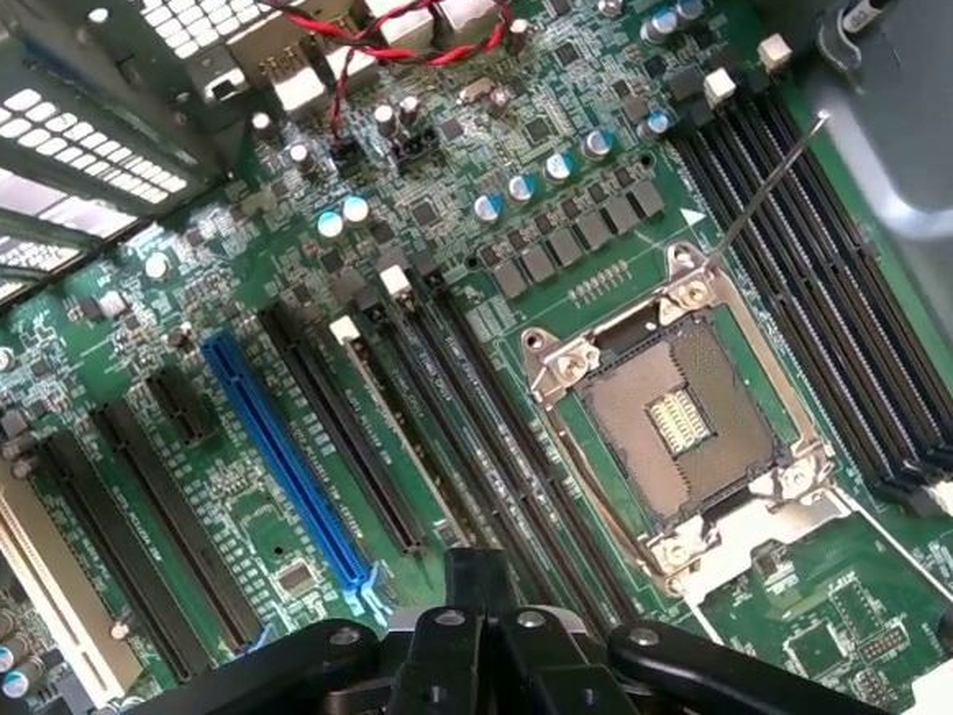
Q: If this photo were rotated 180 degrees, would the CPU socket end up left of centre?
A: yes
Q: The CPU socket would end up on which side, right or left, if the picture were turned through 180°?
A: left
